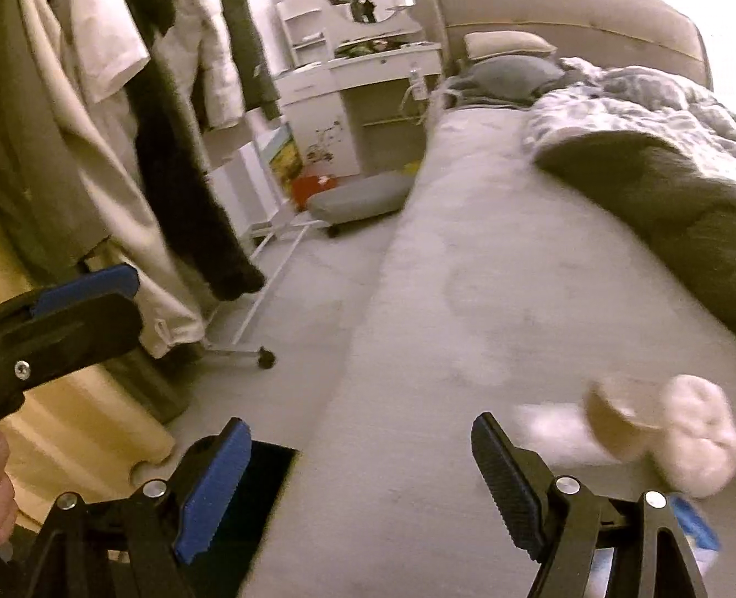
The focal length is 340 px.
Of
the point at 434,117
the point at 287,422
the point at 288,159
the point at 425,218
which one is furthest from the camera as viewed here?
the point at 288,159

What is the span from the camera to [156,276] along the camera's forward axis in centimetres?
51.5

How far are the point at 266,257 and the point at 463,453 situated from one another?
1236mm

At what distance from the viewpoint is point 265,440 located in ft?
2.248

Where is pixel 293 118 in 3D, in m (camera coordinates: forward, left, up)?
(1.441, 0.353, 0.880)

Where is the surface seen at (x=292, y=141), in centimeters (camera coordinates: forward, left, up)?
(151.8, 36.5, 78.6)

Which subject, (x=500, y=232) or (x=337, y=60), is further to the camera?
(x=337, y=60)

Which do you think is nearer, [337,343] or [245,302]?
[337,343]

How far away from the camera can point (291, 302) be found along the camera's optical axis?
1.056 meters

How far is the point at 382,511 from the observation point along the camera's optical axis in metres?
0.153

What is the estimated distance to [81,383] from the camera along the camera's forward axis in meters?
0.488

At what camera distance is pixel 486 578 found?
110mm

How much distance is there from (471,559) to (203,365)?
0.977 metres

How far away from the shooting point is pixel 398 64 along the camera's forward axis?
119.7cm

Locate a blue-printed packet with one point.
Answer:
(697,523)

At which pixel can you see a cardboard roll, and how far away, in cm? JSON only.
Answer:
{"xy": [609, 413], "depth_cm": 11.4}

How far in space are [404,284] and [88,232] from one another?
1.406 ft

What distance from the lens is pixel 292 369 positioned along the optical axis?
2.744 feet

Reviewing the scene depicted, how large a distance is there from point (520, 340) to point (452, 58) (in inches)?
58.11
